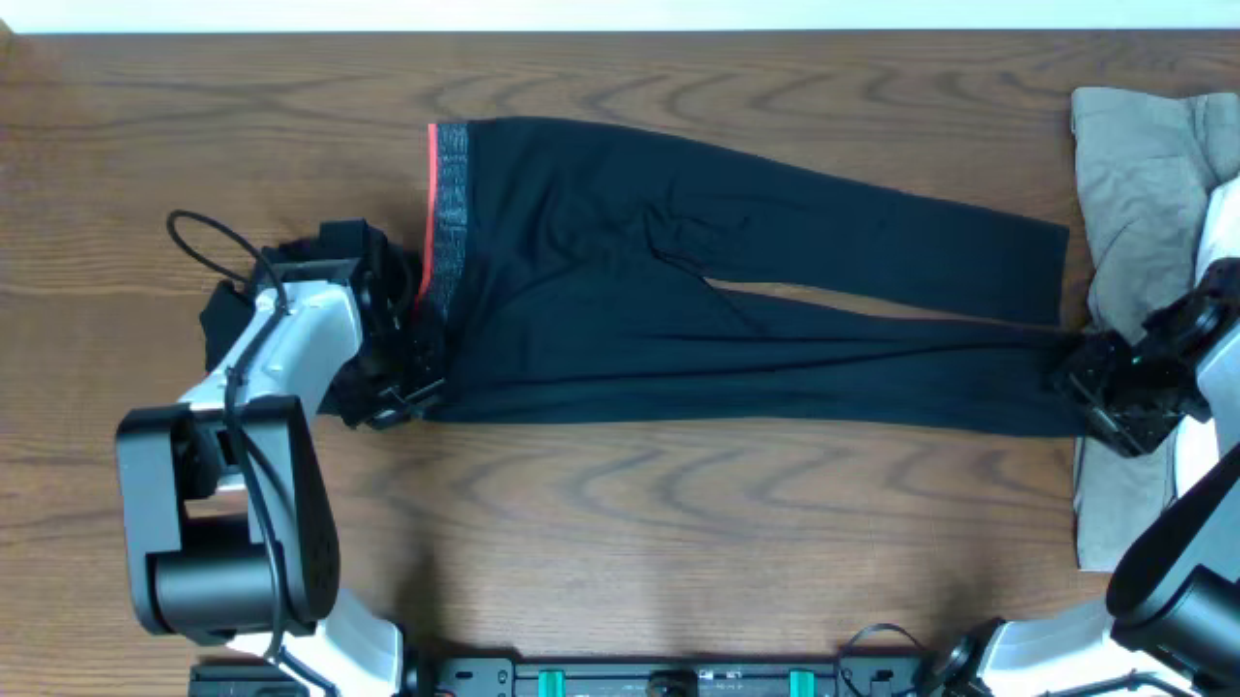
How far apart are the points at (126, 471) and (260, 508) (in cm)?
7.2
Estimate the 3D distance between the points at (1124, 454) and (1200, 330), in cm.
20.0
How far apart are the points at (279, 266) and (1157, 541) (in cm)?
60.9
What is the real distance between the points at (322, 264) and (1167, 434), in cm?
73.2
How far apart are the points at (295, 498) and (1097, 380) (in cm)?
67.9
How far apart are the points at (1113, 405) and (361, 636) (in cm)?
65.1
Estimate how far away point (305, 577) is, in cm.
46.7
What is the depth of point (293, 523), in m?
0.464
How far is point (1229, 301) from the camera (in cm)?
63.7
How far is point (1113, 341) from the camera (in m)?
0.796
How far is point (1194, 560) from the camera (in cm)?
45.5
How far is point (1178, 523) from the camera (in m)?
0.477
